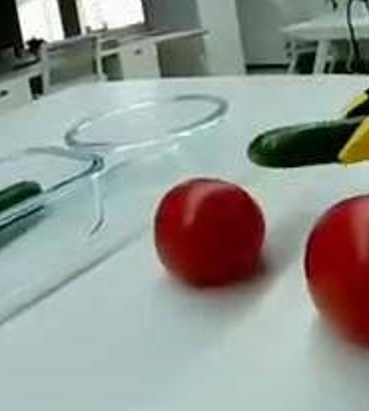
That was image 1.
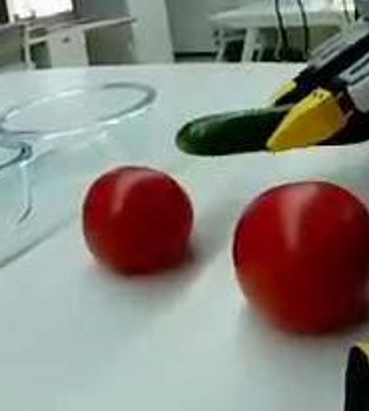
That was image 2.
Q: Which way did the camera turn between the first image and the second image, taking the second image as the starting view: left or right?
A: Left.
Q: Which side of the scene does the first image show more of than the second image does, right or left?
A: Left.
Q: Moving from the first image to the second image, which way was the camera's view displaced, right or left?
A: Right.
